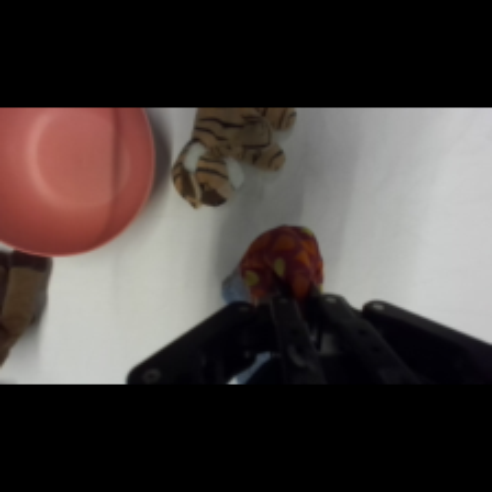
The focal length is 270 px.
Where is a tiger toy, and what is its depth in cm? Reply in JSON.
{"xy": [207, 172], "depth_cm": 23.3}
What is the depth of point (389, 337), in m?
0.11
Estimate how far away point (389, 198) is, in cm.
29.5
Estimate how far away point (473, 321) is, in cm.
32.7
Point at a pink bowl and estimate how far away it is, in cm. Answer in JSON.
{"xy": [73, 181], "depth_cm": 27.5}
